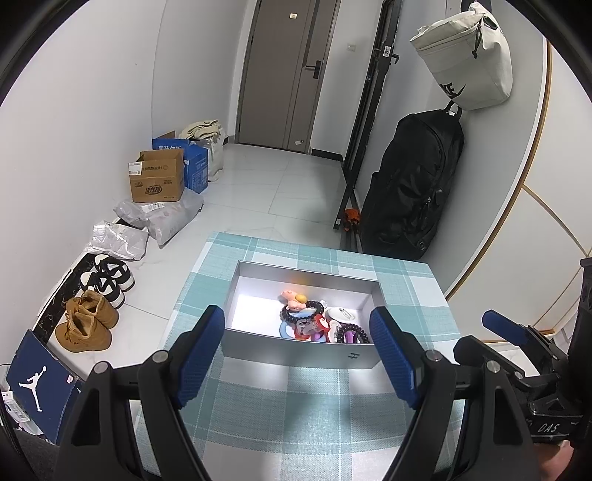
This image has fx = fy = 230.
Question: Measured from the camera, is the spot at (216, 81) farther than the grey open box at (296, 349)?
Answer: Yes.

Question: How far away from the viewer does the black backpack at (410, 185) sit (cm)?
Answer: 46.5 centimeters.

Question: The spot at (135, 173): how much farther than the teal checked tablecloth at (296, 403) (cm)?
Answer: 62.6 centimeters.

